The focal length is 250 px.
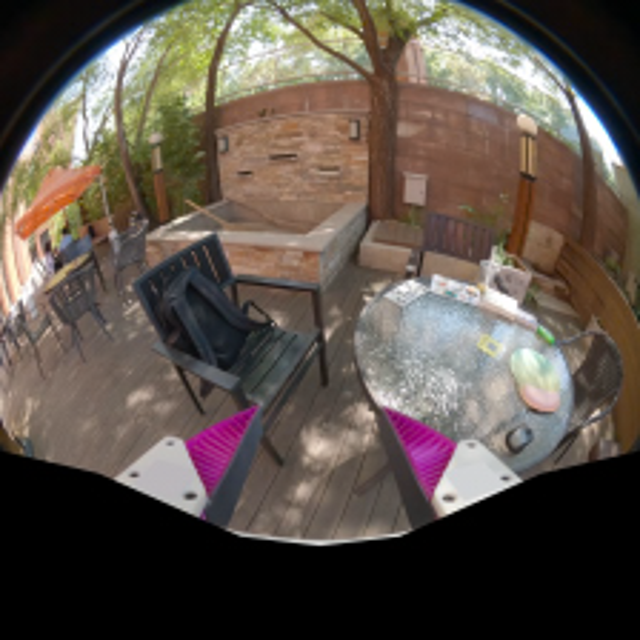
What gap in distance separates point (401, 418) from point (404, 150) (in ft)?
12.483

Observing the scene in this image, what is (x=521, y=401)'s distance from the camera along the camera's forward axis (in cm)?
45.5

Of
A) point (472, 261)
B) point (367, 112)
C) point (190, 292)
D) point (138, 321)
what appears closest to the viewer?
point (190, 292)

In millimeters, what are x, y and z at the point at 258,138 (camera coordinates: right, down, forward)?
(-985, -2877, 3115)

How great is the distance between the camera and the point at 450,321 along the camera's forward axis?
2.362ft

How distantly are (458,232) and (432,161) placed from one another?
230.5 cm

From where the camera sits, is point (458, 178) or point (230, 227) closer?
point (458, 178)

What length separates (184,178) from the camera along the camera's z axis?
3.212m

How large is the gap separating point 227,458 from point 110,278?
441.7 cm

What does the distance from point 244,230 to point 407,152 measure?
9.022ft

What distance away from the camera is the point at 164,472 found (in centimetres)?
6.9

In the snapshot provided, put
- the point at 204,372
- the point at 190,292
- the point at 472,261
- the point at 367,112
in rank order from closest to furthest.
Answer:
the point at 204,372
the point at 190,292
the point at 472,261
the point at 367,112

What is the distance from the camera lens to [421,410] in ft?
1.596

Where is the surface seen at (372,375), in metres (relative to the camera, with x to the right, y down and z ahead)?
(0.123, 0.133, 0.571)

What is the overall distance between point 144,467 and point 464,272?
288.7 cm

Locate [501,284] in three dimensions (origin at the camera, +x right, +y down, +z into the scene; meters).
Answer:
(0.994, -0.192, 1.096)

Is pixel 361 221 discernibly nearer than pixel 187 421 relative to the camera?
No

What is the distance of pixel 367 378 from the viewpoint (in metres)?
0.564

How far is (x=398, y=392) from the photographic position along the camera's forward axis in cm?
52.8

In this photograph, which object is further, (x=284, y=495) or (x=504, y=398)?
(x=284, y=495)

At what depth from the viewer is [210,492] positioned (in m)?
0.070

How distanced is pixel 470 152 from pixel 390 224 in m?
1.734

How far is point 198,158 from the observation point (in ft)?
10.241
